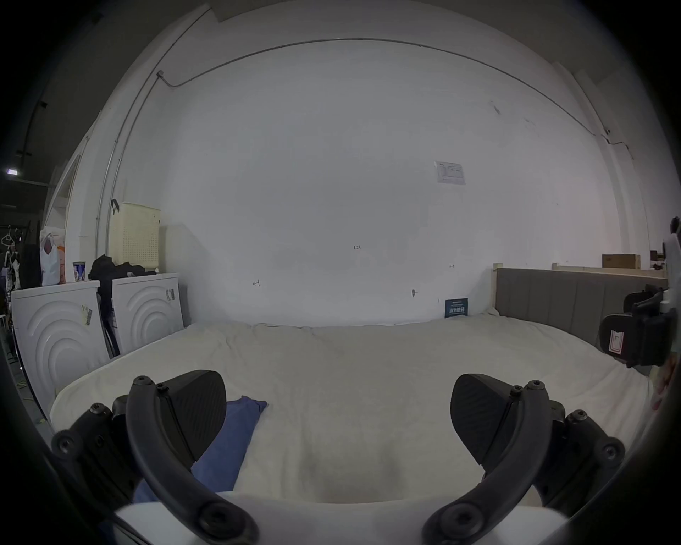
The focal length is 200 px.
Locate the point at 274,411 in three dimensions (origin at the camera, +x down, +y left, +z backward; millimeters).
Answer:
(341, 163, -407)

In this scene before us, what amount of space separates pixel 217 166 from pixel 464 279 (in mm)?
1925

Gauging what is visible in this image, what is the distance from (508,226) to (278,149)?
5.697 feet

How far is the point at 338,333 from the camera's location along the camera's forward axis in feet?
3.308

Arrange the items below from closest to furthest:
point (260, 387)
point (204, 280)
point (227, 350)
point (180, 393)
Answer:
point (180, 393) → point (260, 387) → point (227, 350) → point (204, 280)

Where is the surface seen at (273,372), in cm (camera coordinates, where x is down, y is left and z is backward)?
(33.2, 22.6, -60.1)

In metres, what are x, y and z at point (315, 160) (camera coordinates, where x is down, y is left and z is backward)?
(-0.725, 0.165, -1.166)

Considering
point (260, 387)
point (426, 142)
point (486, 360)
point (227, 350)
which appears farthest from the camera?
point (426, 142)

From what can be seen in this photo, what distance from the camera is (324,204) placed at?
1180 mm

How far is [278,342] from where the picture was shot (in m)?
0.868

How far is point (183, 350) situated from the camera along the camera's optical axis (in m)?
0.672

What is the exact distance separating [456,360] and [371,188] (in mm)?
1029

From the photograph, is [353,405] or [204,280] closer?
[353,405]

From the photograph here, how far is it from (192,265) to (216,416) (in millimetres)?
1565

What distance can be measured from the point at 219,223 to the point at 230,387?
1126 mm

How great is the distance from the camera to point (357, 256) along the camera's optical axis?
3.891 feet

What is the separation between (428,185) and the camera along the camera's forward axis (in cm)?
114.8

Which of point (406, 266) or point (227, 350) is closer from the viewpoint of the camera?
point (227, 350)

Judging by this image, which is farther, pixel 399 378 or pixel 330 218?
pixel 330 218

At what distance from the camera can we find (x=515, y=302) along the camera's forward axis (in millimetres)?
863

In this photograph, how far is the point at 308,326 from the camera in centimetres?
112.4

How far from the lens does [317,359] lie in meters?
0.713

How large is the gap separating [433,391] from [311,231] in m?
1.027
